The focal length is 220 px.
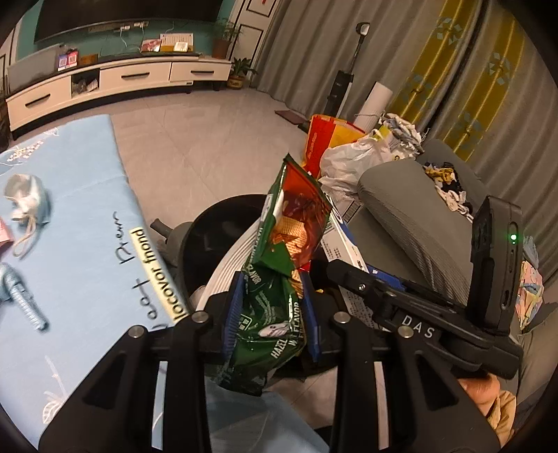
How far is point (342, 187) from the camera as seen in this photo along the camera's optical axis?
0.903m

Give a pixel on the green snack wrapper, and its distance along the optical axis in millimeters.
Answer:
[279,278], 101 millimeters

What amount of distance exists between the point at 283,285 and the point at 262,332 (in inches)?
0.99

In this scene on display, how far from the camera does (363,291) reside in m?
0.135

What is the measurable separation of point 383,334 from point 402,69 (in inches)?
75.06

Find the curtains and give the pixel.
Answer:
[453,69]

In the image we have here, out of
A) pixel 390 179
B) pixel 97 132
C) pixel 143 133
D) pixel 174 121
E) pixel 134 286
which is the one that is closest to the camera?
pixel 134 286

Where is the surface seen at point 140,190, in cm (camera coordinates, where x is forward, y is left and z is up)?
(75.7, 53.0, 14.0)

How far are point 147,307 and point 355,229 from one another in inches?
26.94

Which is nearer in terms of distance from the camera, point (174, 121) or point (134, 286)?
point (134, 286)

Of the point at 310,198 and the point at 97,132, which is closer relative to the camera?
the point at 310,198

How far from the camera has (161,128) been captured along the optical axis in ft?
3.562

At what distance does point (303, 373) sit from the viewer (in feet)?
0.499

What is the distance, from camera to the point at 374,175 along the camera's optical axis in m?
0.609

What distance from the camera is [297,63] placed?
1.754m

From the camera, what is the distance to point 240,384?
0.088 meters

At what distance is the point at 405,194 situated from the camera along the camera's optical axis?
57.4 centimetres

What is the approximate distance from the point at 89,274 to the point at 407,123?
1.370 meters

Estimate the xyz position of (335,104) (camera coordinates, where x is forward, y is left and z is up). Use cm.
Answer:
(145.1, -51.5, 94.7)

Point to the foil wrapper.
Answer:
[296,223]
